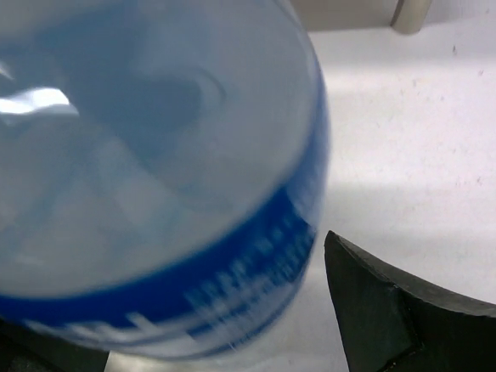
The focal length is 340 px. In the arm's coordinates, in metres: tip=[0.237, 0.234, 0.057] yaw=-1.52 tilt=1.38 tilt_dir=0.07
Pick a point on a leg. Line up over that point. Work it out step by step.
Leg: at (411, 13)
Where the gripper would land: (241, 277)
Offset right in the picture ≈ 0.141 m
Offset up in the picture ≈ 0.208 m
Picture right, in the arm's axes = (cos(yaw), sin(yaw)) = (cos(-1.52), sin(-1.52)) = (0.051, -0.999)
Picture up, in the arm's axes = (-sin(yaw), cos(yaw)) = (0.999, 0.051)
Move = offset right × picture right + offset up × picture up = 0.141 × (0.051, -0.999) + 0.208 × (0.999, 0.051) = (0.215, -0.130) m
New position = tip + move = (0.237, 0.234) + (0.215, -0.130) = (0.452, 0.104) m
Distance to move = √(0.215² + (-0.130)²) = 0.251 m
Lined up already (within 0.02 m)? 0.251 ≥ 0.02, so no
